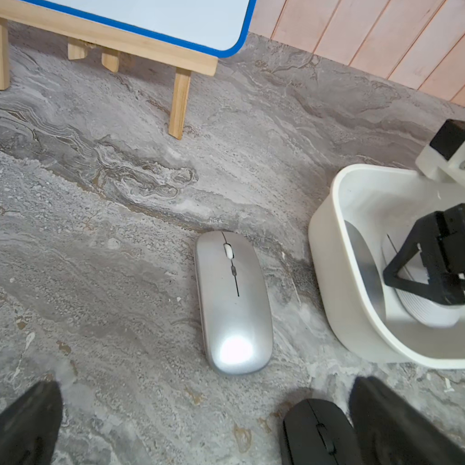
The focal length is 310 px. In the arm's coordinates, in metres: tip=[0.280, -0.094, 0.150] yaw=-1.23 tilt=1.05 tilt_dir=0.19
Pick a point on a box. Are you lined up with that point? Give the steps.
Box: at (339, 296)
Spot straight below the gripper: (155, 406)
Offset right in the picture ≈ 0.135 m
Offset up in the picture ≈ 0.070 m
Picture right, in the arm's axes = (cos(yaw), sin(yaw)) = (cos(-1.23), sin(-1.23)) = (0.334, -0.942)
Picture up, in the arm's axes = (-sin(yaw), cos(yaw)) = (0.942, 0.334)
Move = offset right × picture right + offset up × picture up = 0.135 × (0.334, -0.942) + 0.070 × (0.942, 0.334) = (0.111, -0.104) m
New position = tip + move = (0.280, -0.094) + (0.111, -0.104) = (0.391, -0.198) m
Length of the move = √(0.111² + (-0.104)²) = 0.152 m
Lined up (within 0.02 m)? 0.152 ≥ 0.02, so no
